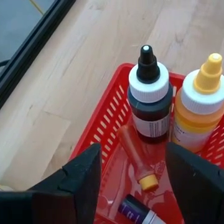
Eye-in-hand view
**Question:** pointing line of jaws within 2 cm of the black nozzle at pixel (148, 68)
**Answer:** No.

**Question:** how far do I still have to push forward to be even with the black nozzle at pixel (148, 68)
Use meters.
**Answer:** The black nozzle at pixel (148, 68): 0.028 m.

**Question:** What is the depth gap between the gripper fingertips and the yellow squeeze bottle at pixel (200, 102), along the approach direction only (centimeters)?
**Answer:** Close to 1.7 cm.

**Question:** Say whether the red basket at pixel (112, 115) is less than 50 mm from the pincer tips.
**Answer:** No.

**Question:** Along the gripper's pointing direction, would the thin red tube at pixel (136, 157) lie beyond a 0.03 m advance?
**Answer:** Yes.

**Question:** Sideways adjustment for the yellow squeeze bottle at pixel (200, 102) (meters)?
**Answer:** My estimate is 0.041 m to the right.

